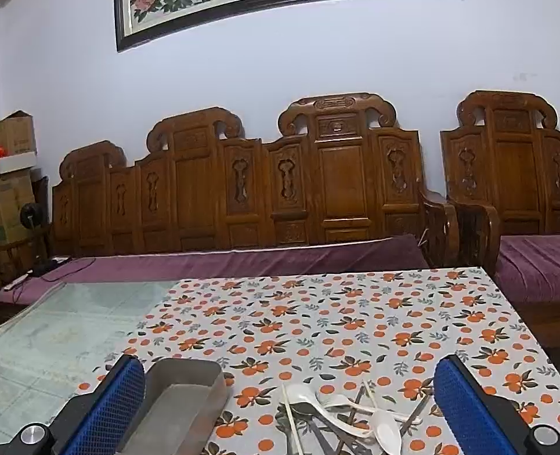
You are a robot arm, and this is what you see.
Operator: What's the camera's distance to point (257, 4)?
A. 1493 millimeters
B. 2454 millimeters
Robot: A
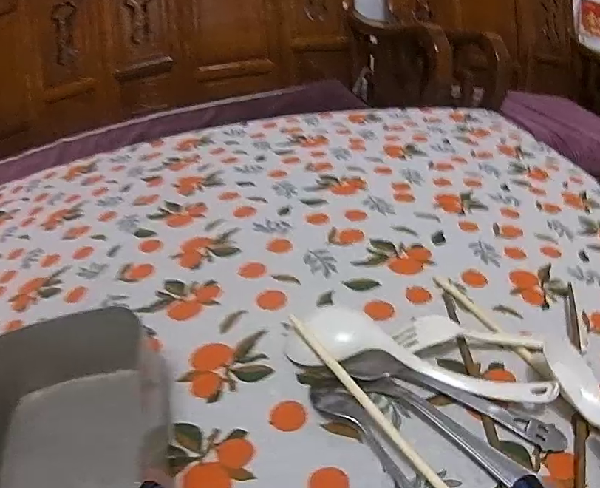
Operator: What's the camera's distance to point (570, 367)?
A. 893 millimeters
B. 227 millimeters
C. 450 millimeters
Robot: B
